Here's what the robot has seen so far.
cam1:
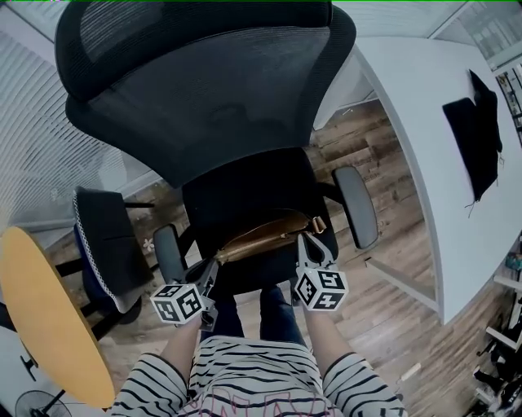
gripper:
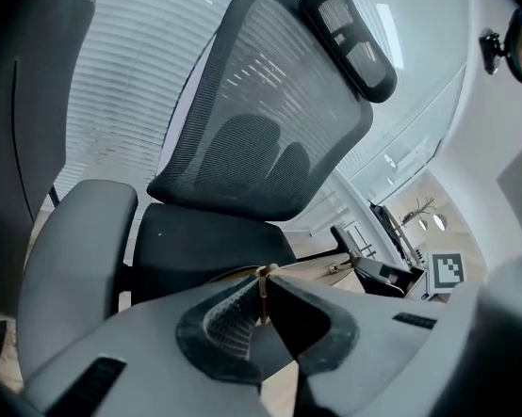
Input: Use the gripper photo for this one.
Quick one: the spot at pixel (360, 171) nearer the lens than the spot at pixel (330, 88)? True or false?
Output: false
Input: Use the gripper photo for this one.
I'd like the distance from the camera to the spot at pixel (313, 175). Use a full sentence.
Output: The range from the camera to the spot at pixel (313, 175) is 43.1 centimetres.
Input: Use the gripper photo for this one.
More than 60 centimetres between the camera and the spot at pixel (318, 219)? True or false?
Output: true
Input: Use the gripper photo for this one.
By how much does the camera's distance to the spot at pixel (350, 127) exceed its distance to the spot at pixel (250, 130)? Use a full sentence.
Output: Depth-wise, the spot at pixel (350, 127) exceeds the spot at pixel (250, 130) by 10.0 centimetres.
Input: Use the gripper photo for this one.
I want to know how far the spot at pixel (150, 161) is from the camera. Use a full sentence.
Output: The z-distance from the camera to the spot at pixel (150, 161) is 42.0 centimetres.
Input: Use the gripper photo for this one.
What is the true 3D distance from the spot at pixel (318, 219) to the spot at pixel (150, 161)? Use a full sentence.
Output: The estimated distance from the spot at pixel (150, 161) to the spot at pixel (318, 219) is 148.6 centimetres.
